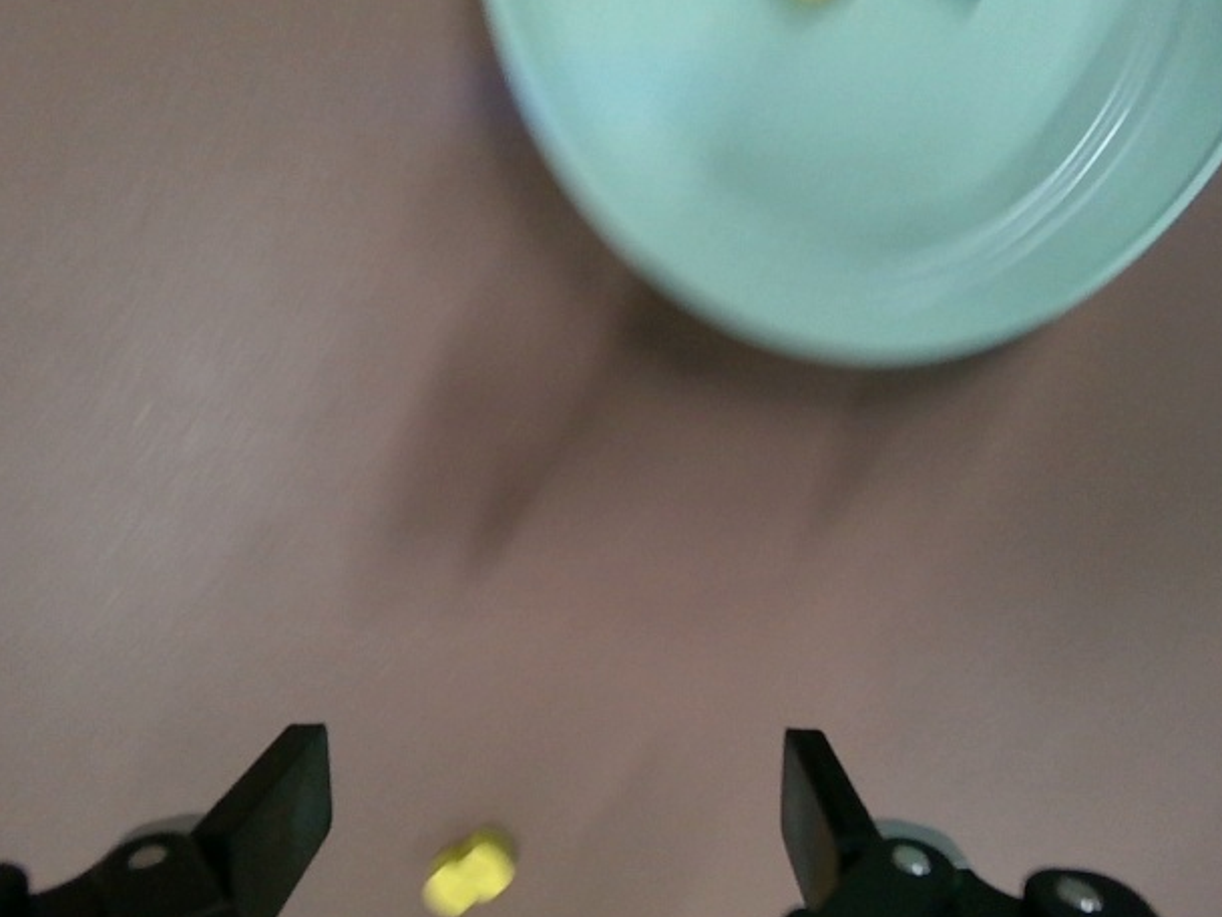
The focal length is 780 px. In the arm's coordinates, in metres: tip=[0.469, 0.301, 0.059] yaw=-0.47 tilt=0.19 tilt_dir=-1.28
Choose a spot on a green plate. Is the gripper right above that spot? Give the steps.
Green plate: pixel (887, 173)
Going straight down, the gripper lands at: (543, 607)
Gap right in the image ≈ 0.094 m
Gap up in the image ≈ 0.121 m
Image right, in the arm's axes = (cos(yaw), sin(yaw)) = (cos(-0.47), sin(-0.47)) = (0.892, -0.453)
Image up, in the arm's axes = (-sin(yaw), cos(yaw)) = (0.453, 0.892)
Move = gap right × image right + gap up × image up = 0.094 × (0.892, -0.453) + 0.121 × (0.453, 0.892) = (0.139, 0.065) m
Target = tip + move = (0.469, 0.301) + (0.139, 0.065) = (0.608, 0.366) m
Distance to move = √(0.139² + 0.065²) = 0.153 m
Lined up (within 0.02 m)? 0.153 ≥ 0.02, so no
